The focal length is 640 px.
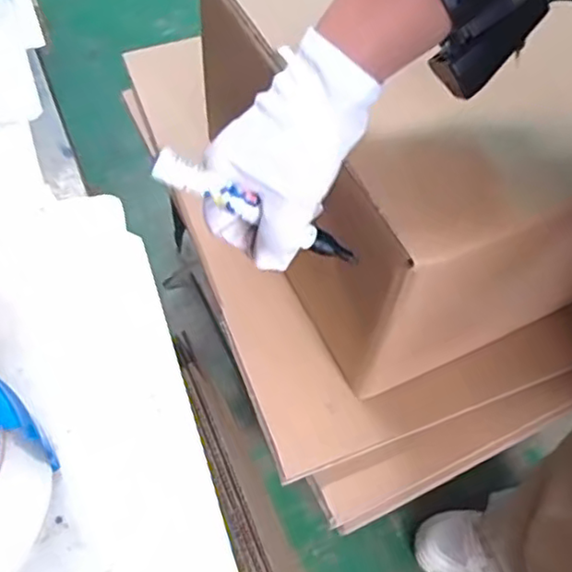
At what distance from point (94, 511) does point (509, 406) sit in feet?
1.252

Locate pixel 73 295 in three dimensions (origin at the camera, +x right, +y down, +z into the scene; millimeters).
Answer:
(-113, 5, 341)

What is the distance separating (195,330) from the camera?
1.214 meters

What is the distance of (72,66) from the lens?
1.552m

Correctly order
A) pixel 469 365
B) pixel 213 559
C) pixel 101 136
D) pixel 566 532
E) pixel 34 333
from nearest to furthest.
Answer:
1. pixel 213 559
2. pixel 34 333
3. pixel 469 365
4. pixel 566 532
5. pixel 101 136

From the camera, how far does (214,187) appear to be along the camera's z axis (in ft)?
1.140

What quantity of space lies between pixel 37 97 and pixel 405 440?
0.377 m

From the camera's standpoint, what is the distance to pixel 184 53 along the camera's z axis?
0.759 metres

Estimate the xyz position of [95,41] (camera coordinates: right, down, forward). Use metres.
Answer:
(-0.484, -0.620, 1.605)

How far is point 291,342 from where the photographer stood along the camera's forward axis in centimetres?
54.9

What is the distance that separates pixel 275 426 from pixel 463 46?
1.035 feet

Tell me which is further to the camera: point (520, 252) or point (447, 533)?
point (447, 533)

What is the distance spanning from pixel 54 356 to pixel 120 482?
74 mm

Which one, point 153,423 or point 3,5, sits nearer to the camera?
point 153,423

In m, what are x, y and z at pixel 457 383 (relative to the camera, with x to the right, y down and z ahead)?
(0.146, 0.083, 0.547)

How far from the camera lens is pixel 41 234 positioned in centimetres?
36.0

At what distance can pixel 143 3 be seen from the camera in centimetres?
172.6

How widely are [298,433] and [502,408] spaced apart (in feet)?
0.583

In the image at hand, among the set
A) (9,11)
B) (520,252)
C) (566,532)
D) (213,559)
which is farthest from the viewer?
(566,532)

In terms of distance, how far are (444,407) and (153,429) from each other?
0.311 meters

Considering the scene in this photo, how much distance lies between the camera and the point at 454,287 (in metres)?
0.406

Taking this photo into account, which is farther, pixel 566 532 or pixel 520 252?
pixel 566 532

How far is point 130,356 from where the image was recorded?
32.0 centimetres
